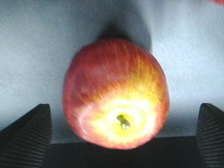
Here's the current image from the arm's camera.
- To grasp the apple at (111, 88), what opening width is needed, in inches? Tell me briefly.
- roughly 2.7 inches
